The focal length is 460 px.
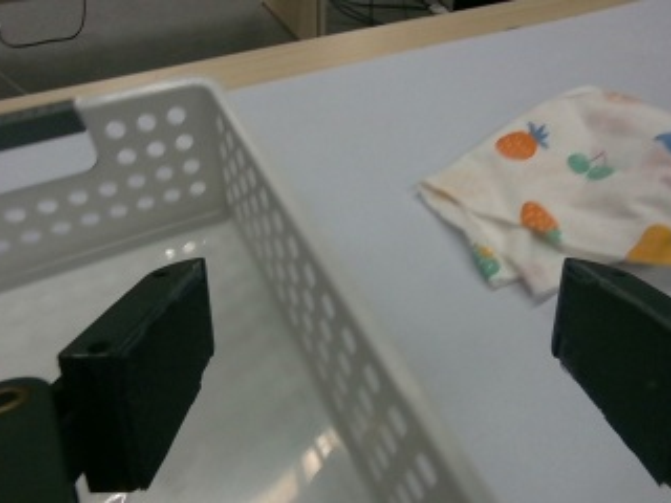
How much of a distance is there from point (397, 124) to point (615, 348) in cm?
29.4

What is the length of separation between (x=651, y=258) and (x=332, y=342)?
19.0cm

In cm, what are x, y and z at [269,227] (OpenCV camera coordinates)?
(-3.0, -1.1, 20.9)

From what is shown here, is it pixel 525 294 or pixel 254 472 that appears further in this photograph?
pixel 525 294

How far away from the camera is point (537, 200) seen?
0.28 metres

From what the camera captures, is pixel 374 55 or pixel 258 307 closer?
pixel 258 307

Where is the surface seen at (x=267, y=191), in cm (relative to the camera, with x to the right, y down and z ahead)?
(-2.9, -2.5, 19.4)

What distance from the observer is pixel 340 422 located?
198 millimetres

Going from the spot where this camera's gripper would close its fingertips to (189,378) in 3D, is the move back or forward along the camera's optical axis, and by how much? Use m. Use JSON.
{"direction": "back", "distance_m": 0.026}

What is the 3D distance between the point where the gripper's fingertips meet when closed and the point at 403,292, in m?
0.14

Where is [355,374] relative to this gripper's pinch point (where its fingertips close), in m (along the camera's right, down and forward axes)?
(-0.006, 0.036, 0.050)

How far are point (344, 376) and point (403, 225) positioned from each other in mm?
129

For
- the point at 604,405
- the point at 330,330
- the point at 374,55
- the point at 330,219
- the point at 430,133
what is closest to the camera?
the point at 604,405

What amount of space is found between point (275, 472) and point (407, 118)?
27.1cm

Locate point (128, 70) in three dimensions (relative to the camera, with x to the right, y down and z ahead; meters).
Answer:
(-0.776, -0.682, 1.725)

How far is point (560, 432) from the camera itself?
0.660 ft

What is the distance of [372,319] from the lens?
145mm

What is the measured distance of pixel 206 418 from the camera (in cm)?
20.2

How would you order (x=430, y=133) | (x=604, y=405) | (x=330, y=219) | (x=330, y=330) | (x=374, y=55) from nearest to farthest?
(x=604, y=405), (x=330, y=330), (x=330, y=219), (x=430, y=133), (x=374, y=55)

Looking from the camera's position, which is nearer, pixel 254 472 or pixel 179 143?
pixel 254 472

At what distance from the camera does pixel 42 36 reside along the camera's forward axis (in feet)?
6.10

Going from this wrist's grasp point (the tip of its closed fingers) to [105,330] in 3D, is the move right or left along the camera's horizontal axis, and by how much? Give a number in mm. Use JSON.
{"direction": "left", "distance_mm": 48}

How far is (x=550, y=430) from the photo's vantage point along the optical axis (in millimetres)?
202

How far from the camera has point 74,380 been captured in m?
0.07

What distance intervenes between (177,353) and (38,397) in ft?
0.08

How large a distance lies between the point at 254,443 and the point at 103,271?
5.05 inches

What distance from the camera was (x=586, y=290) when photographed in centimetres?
8.6
